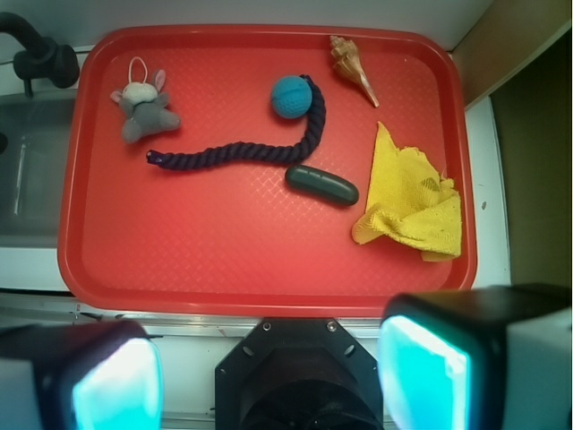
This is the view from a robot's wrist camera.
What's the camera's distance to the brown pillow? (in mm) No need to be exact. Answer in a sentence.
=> This photo doesn't show any brown pillow.
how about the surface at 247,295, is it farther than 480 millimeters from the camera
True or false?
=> false
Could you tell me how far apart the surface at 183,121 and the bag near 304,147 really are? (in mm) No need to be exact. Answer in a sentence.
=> I don't see the bag anywhere in the frame.
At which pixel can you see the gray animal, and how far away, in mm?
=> 144,107, 276 millimeters
